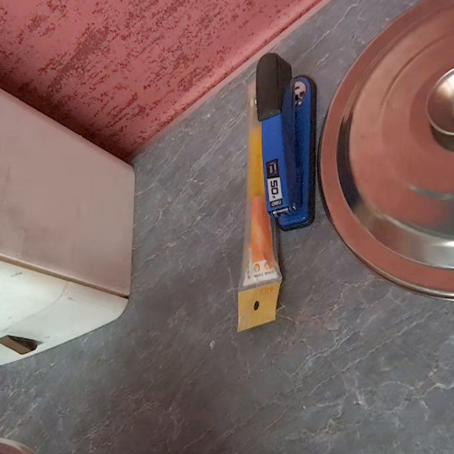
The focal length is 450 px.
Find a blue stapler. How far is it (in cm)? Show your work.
Position in the image: (285, 97)
Opposite edges: (285, 61), (289, 229)
Size in the image = sqrt((289 - 285)**2 + (229 - 61)**2) = 168 px
Physical size ~ 14.7 cm
Distance from the camera = focal length * physical size / size in the image = 450 * 14.7 / 168 = 39.4 cm
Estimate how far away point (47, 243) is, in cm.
44.3
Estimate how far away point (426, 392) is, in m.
0.305
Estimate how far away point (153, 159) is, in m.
0.574
